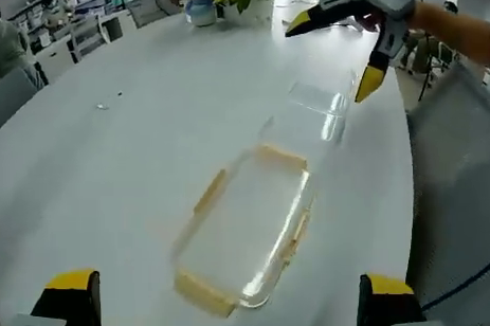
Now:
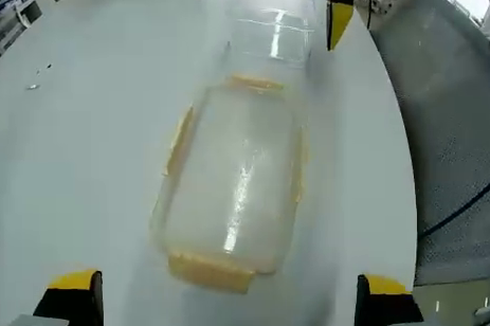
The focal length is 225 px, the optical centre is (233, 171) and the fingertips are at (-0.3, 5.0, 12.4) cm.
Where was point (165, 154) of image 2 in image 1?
[197, 199]
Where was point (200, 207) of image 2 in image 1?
[211, 244]
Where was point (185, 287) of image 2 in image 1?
[180, 299]
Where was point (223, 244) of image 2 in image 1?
[218, 275]
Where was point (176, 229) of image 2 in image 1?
[188, 255]
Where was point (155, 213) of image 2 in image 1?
[176, 241]
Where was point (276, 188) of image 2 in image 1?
[275, 244]
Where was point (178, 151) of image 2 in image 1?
[207, 200]
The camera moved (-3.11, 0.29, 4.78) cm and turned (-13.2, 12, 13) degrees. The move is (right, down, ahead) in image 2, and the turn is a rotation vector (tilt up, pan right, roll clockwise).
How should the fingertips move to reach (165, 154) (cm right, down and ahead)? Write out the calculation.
In image 1: (197, 199)
Lens distortion: too large to triangulate
Estimated depth ≈ 20.3 cm
Right of the camera ≈ -6.3 cm
Down from the camera ≈ -1.6 cm
From the fingertips = (right, down, depth) - fingertips = (-6.3, -1.6, 20.3) - (-0.3, 5.0, 12.4) = (-6.0, -6.6, 7.9) cm
Would closing now pinch that exact spot? no
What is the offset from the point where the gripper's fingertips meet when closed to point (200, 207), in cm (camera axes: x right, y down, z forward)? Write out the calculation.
In image 1: (211, 244)
Lens distortion: small
Corrected for the turn = (211, 244) rotated by (13.2, -12, -13) degrees = (176, 200)
Parallax in x = 176 - 200 = -24 px
Pixels from centre = 176 - 233 = -57 px
Depth = (focal length · move right - pixels from centre · move ahead) / parallax = (225 · (-3.11) - (-57) · 4.78) / (-24) = (-699.75 - (-272.46)) / (-24) = -427.29 / (-24) = 17.8 cm
Right of the camera = (x - centre x) · depth / focal length = (200 - 233) · 17.8 / 225 = -2.6 cm
Down from the camera = (y - centre y) · depth / focal length = (207 - 171) · 17.8 / 225 = 2.8 cm
From the fingertips = (right, down, depth) - fingertips = (-2.6, 2.8, 17.8) - (-0.3, 5.0, 12.4) = (-2.3, -2.2, 5.4) cm
Would closing now pinch that exact spot? no
